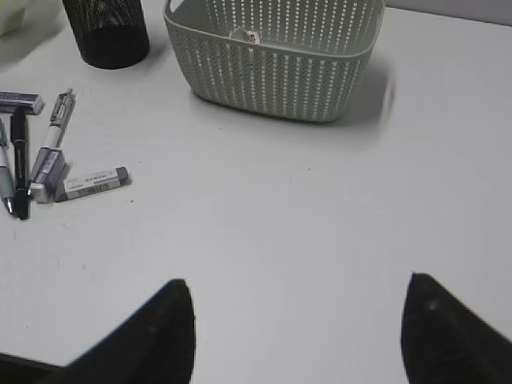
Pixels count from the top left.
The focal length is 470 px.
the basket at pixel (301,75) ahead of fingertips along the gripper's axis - 363 millimeters.
